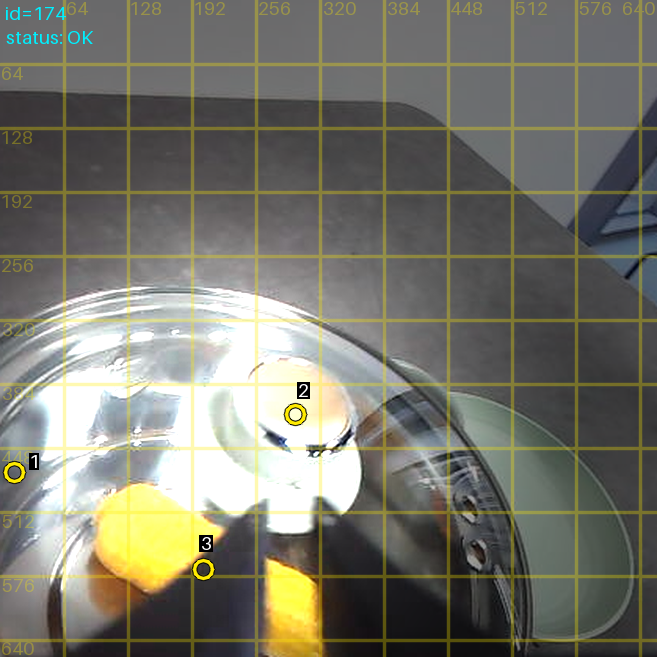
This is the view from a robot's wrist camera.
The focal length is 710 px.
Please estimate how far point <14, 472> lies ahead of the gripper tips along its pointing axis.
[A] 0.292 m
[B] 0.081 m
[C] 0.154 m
C
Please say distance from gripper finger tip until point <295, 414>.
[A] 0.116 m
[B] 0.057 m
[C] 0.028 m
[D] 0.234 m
A
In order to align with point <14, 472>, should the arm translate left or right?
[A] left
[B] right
A
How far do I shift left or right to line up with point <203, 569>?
left: 0.012 m
